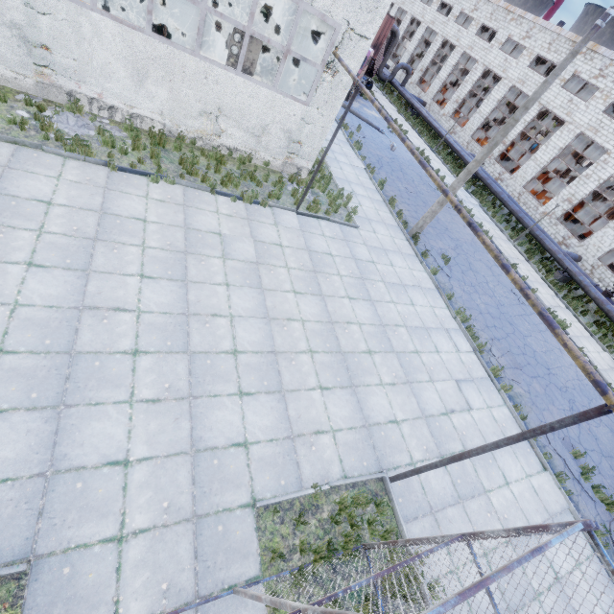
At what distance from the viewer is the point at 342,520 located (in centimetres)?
589

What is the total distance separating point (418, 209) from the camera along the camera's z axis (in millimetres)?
17859

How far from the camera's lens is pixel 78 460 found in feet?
15.5

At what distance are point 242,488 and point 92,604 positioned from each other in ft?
7.51

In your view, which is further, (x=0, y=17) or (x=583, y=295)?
(x=583, y=295)

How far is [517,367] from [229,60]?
590 inches

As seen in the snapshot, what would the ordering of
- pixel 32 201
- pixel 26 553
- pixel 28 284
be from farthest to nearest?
pixel 32 201, pixel 28 284, pixel 26 553

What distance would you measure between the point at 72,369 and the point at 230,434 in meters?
3.04

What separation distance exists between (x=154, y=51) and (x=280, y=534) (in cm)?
1284

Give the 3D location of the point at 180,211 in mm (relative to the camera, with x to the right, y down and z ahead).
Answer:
(-3721, -2815, 9055)

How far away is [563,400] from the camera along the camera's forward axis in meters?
12.1

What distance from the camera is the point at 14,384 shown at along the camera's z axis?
496 cm

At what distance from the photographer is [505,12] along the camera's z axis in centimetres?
3028

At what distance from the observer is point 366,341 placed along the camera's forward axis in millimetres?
9211

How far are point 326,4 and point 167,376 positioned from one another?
11421 millimetres

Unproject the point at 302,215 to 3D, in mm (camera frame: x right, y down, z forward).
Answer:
(-167, -3544, 11875)

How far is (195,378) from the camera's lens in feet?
20.6

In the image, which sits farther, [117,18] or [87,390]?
[117,18]

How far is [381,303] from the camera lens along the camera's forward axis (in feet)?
35.0

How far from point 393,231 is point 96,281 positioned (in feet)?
39.9

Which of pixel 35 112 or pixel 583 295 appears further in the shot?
pixel 583 295

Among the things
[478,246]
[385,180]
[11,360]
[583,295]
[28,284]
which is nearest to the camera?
[11,360]

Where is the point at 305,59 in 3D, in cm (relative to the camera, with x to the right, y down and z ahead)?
(-5, -825, 1022)
